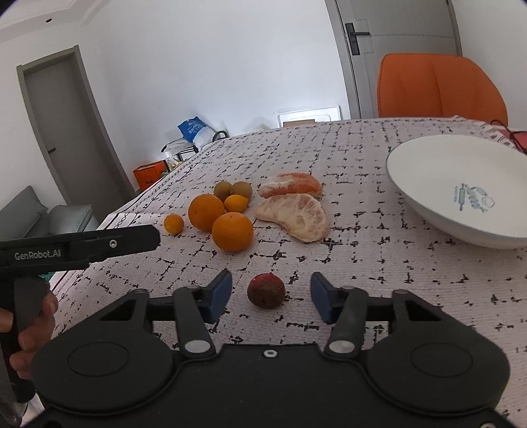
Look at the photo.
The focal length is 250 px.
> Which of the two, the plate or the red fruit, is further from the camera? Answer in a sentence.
It would be the plate.
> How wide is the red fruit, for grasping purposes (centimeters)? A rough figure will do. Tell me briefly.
Probably around 3 cm.
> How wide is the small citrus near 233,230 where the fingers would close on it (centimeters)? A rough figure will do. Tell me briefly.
About 4 cm.
